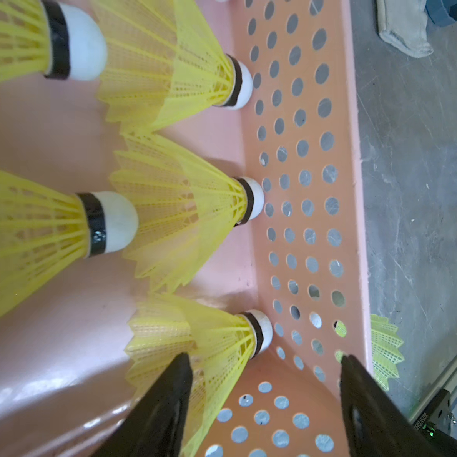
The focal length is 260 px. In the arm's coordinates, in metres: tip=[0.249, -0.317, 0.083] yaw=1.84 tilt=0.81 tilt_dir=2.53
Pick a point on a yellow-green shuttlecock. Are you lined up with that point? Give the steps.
Yellow-green shuttlecock: pixel (171, 74)
Going straight down, the gripper lands at: (202, 329)
Gap right in the picture: about -0.023 m
Gap up in the picture: about 0.109 m
Picture right, in the arm's axes = (cos(yaw), sin(yaw)) = (cos(1.84), sin(1.84)) = (-0.266, 0.964)
Picture up, in the arm's axes = (-sin(yaw), cos(yaw)) = (-0.964, -0.266)
Move = gap right * picture right + gap up * picture up = -0.023 * (-0.266, 0.964) + 0.109 * (-0.964, -0.266) = (-0.099, -0.051) m
Target = tip + move = (0.249, -0.317) + (-0.099, -0.051) = (0.150, -0.368) m
Length of the move = sqrt((-0.099)^2 + (-0.051)^2) = 0.111 m
Lined up (within 0.02 m)? 0.111 >= 0.02, so no
